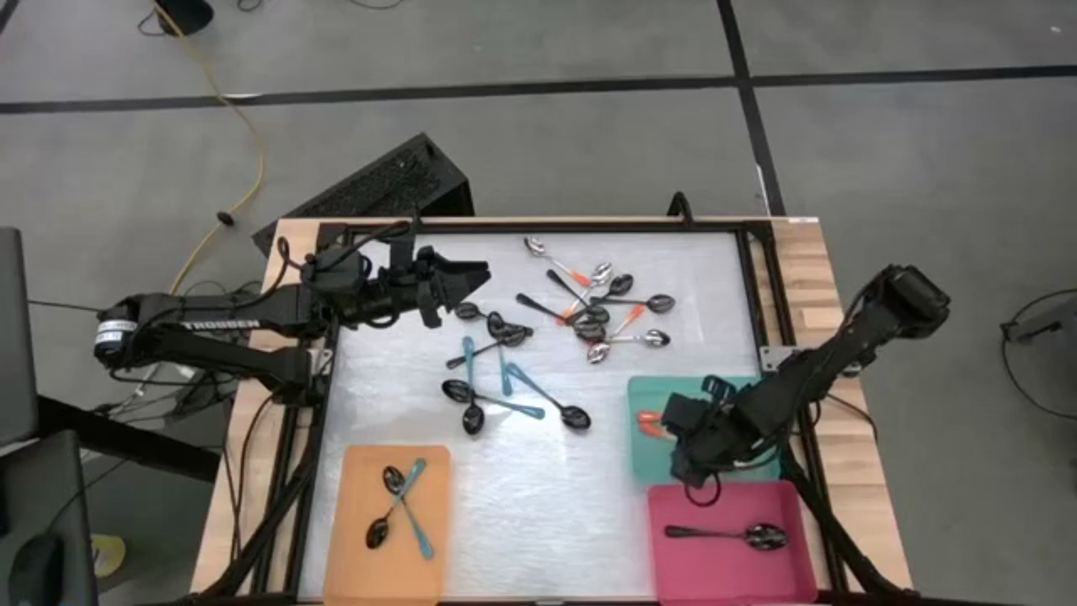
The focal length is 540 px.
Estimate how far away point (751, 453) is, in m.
0.712
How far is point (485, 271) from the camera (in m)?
0.735
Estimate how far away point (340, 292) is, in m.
0.656
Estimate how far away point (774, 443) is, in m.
0.700
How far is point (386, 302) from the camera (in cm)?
72.1
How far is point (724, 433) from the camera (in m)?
0.734
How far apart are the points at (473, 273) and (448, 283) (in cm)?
3.7
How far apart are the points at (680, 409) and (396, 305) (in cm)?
45.9
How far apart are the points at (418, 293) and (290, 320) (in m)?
0.188
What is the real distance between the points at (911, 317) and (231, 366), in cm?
96.7
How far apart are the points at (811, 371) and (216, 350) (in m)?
0.847
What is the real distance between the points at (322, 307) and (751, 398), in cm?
56.9
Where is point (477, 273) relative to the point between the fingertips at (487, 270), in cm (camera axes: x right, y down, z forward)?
-1.1, 0.6, -2.7
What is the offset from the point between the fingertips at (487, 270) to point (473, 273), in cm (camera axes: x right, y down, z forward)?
-1.6, 0.6, -2.9
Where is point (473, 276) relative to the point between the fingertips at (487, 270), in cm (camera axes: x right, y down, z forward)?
-1.6, 1.1, -2.7
